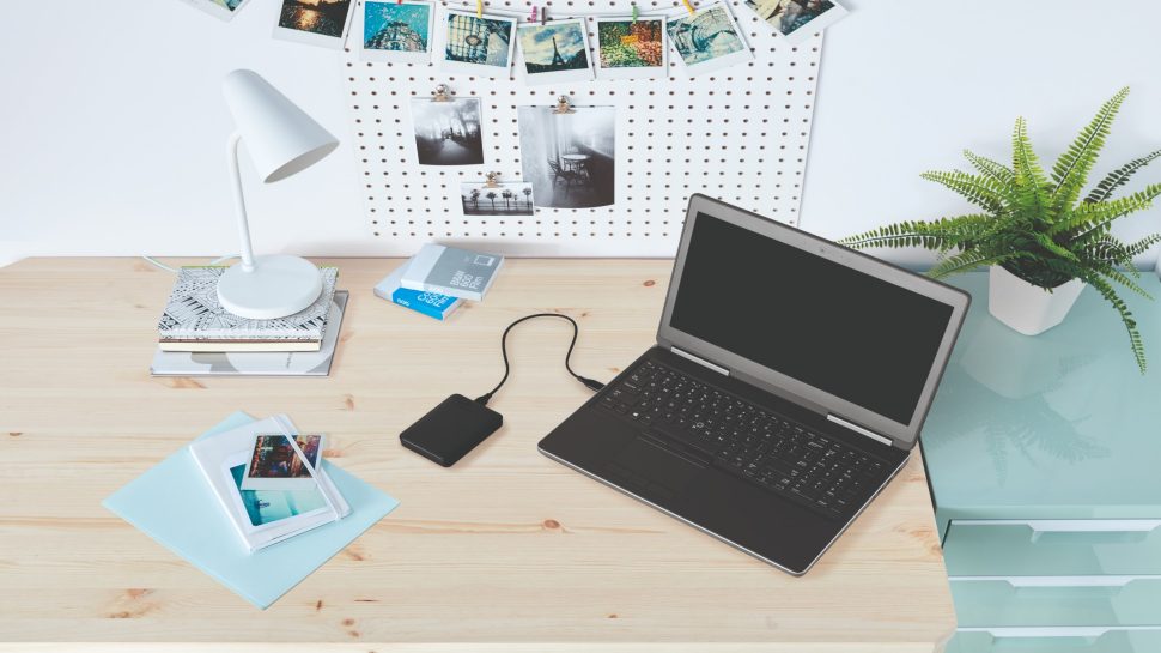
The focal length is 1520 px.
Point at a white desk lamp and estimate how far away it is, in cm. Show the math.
Location: (273, 163)
Endpoints: (263, 79), (268, 316)
Apparent span = sqrt((268 - 263)^2 + (316 - 79)^2) = 237 px
Real span ≈ 27.7 cm
Distance from the camera = focal length * real span / apparent span = 1520 * 27.7 / 237 = 177.7 cm
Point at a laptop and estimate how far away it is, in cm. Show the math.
Location: (770, 386)
Endpoints: (615, 487), (935, 282)
Apparent span = sqrt((935 - 615)^2 + (487 - 282)^2) = 380 px
Real span ≈ 44.1 cm
Distance from the camera = focal length * real span / apparent span = 1520 * 44.1 / 380 = 176.4 cm
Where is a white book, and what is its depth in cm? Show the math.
Location: (263, 505)
Endpoints: (194, 441), (317, 526)
Apparent span = sqrt((317 - 194)^2 + (526 - 441)^2) = 150 px
Real span ≈ 16.7 cm
Distance from the camera = focal length * real span / apparent span = 1520 * 16.7 / 150 = 169.2 cm
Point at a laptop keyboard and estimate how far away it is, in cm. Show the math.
Location: (747, 440)
Endpoints: (615, 385), (867, 490)
Apparent span = sqrt((867 - 615)^2 + (490 - 385)^2) = 273 px
Real span ≈ 31.7 cm
Distance from the camera = focal length * real span / apparent span = 1520 * 31.7 / 273 = 176.5 cm
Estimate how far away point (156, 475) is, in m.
1.745
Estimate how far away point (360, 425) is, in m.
1.816
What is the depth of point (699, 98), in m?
1.984
